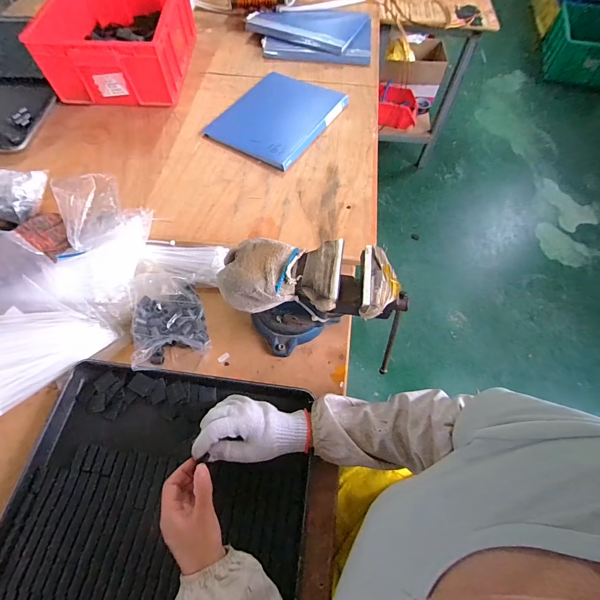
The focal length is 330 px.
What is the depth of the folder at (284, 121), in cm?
81.9
